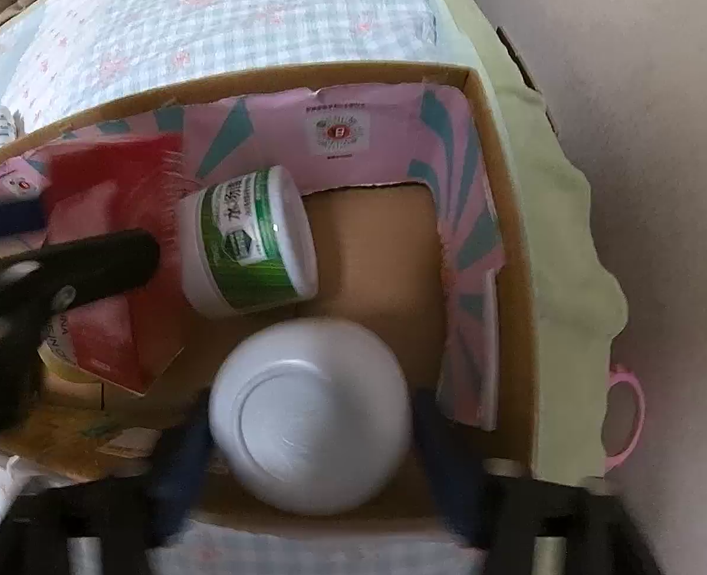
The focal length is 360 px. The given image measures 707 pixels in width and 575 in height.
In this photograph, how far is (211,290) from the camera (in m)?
0.151

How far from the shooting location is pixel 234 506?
94 mm

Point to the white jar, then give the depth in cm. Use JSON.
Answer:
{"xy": [313, 414], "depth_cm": 9.2}

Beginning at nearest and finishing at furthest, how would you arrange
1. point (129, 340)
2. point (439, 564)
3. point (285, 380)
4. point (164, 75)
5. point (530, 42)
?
point (285, 380)
point (129, 340)
point (439, 564)
point (164, 75)
point (530, 42)

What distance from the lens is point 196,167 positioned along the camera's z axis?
18.3 cm

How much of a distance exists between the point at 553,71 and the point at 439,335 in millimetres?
457

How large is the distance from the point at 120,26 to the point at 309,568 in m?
0.539

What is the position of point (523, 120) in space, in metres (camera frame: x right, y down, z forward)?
(0.139, -0.133, 0.245)

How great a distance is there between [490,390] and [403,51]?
0.836 ft

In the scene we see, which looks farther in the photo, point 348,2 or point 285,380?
point 348,2

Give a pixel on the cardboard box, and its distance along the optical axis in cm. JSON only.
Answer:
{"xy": [505, 232], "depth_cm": 11.3}

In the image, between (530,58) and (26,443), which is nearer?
(26,443)

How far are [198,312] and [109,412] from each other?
0.344 feet

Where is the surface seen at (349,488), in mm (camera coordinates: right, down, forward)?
(0, 56, 91)

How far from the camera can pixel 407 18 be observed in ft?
0.815

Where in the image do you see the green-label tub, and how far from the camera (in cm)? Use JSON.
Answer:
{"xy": [254, 243], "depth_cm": 14.4}

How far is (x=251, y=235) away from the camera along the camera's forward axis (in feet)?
0.469

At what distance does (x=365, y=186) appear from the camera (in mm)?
212

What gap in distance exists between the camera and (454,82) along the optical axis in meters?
0.131

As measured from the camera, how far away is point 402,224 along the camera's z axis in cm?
20.7
